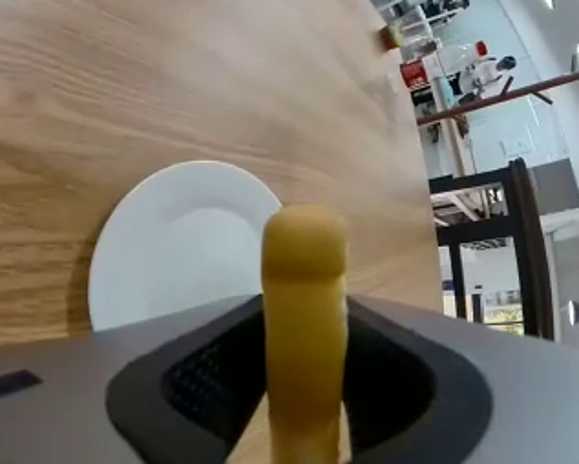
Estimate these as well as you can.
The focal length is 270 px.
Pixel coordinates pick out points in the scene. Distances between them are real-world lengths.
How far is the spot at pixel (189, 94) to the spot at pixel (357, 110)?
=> 29.4 centimetres
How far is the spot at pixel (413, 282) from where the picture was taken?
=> 49.7 centimetres
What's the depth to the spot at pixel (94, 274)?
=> 12.2 centimetres
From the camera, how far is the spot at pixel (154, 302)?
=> 15.2 centimetres
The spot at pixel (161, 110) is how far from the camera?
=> 15.9 centimetres
